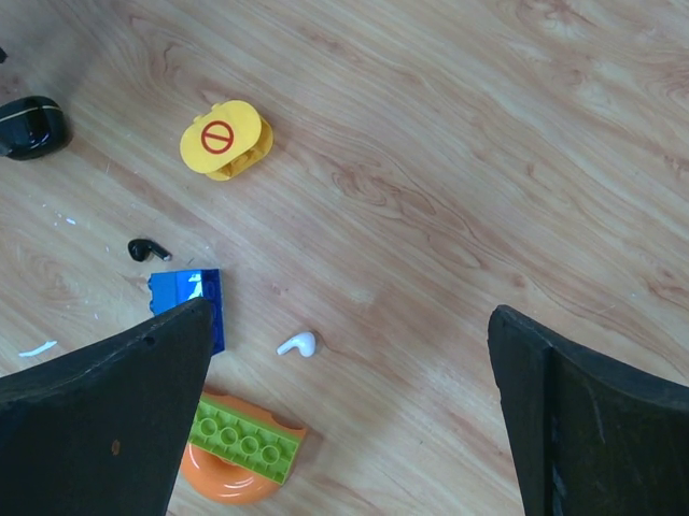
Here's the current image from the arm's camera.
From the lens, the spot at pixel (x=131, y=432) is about 9.9 cm away.
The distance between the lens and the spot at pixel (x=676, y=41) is 32.4 cm.
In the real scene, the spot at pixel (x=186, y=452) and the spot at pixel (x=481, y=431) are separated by 22.0 cm, point to point.
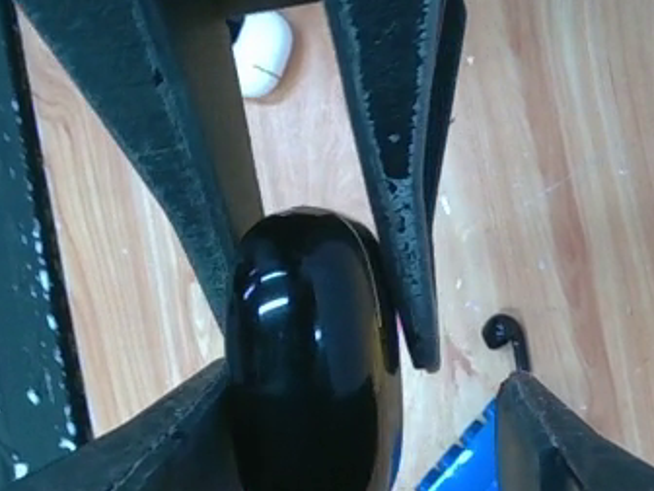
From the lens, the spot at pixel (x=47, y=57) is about 47.2 cm away.
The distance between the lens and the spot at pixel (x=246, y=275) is 12.7 cm.
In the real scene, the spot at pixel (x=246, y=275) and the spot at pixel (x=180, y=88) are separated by 2.9 cm, point to point.
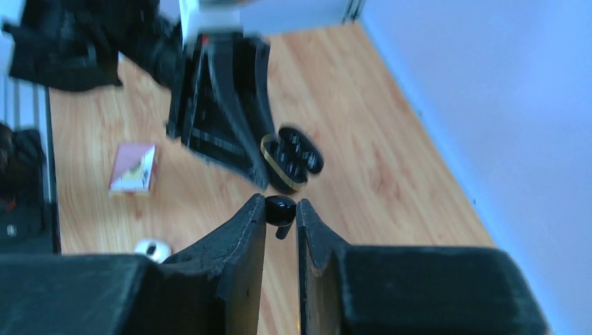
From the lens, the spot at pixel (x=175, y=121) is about 25.5 cm away.
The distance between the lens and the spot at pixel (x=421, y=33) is 62.5 cm.
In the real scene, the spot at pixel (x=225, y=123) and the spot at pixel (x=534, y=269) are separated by 59.5 cm, point to point.
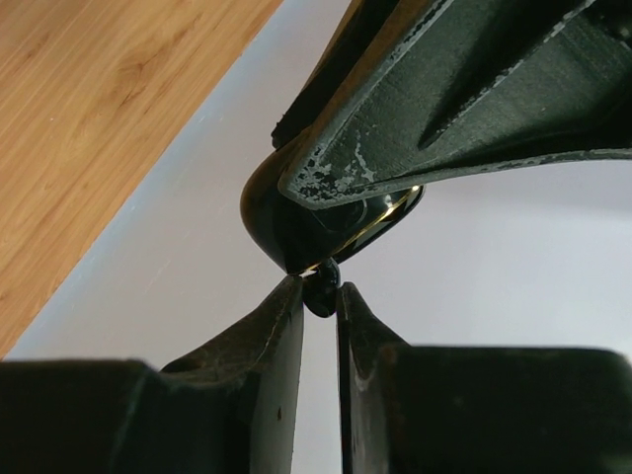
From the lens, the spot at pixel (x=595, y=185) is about 60.5 cm away.
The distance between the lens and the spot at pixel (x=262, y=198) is 11.8 cm.
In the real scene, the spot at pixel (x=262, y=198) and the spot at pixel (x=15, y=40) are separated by 28.7 cm, point to point.
